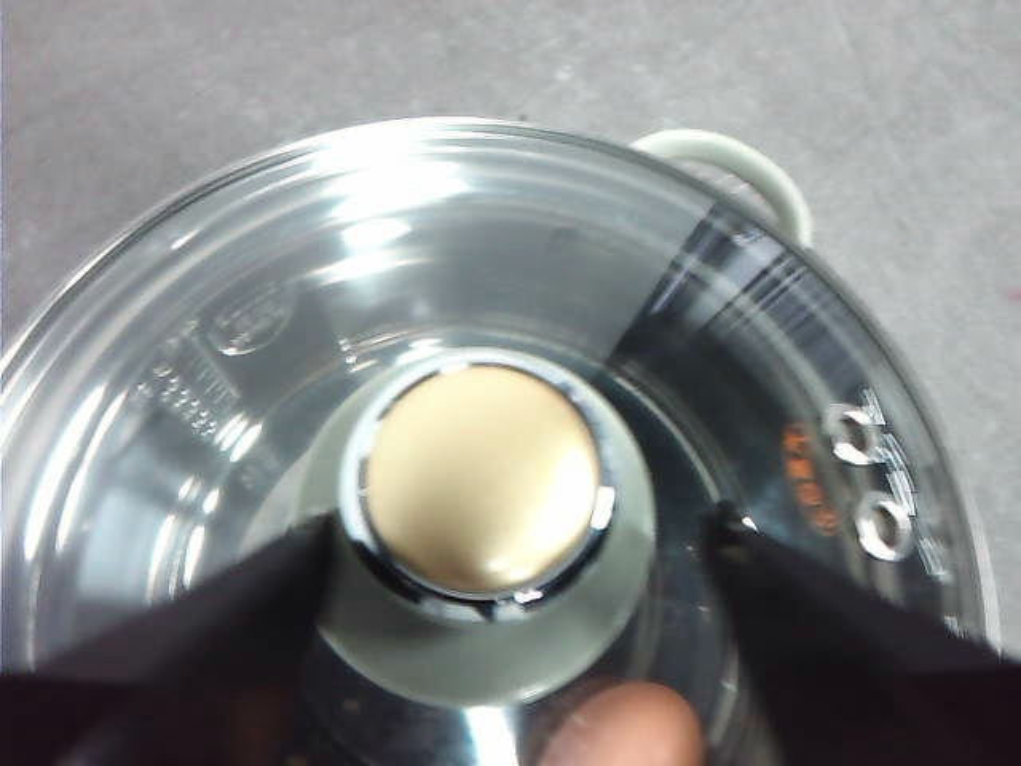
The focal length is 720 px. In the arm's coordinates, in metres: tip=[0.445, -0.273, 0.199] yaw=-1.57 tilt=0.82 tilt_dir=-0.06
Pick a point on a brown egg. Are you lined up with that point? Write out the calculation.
Brown egg: pixel (635, 722)
Going straight down, the gripper lands at: (521, 530)
Error right in the picture ≈ 0.037 m
Error up in the picture ≈ -0.029 m
Picture right, in the arm's axes = (cos(yaw), sin(yaw)) = (cos(-1.57), sin(-1.57)) = (0.001, -1.000)
Picture up, in the arm's axes = (-sin(yaw), cos(yaw)) = (1.000, 0.001)
Move = error right × picture right + error up × picture up = 0.037 × (0.001, -1.000) + (-0.029) × (1.000, 0.001) = (-0.029, -0.037) m
New position = tip + move = (0.445, -0.273) + (-0.029, -0.037) = (0.416, -0.310) m
Distance to move = √((-0.029)² + (-0.037)²) = 0.047 m
Lined up (within 0.02 m)? 0.047 ≥ 0.02, so no
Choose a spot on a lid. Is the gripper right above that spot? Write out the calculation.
Lid: pixel (544, 326)
Going straight down, the gripper lands at: (521, 530)
Error right in the picture ≈ 0.013 m
Error up in the picture ≈ 0.093 m
Picture right, in the arm's axes = (cos(yaw), sin(yaw)) = (cos(-1.57), sin(-1.57)) = (0.001, -1.000)
Picture up, in the arm's axes = (-sin(yaw), cos(yaw)) = (1.000, 0.001)
Move = error right × picture right + error up × picture up = 0.013 × (0.001, -1.000) + 0.093 × (1.000, 0.001) = (0.093, -0.013) m
New position = tip + move = (0.445, -0.273) + (0.093, -0.013) = (0.538, -0.286) m
Distance to move = √(0.093² + (-0.013)²) = 0.094 m
Lined up (within 0.02 m)? 0.094 ≥ 0.02, so no
